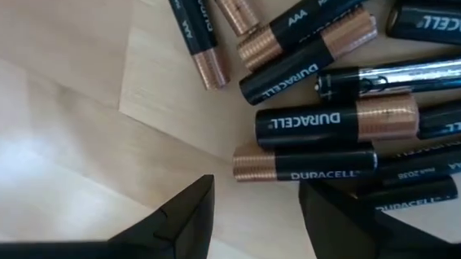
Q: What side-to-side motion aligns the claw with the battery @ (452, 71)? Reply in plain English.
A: To be in line with the battery @ (452, 71), the fingertips should slide 4.9 cm right.
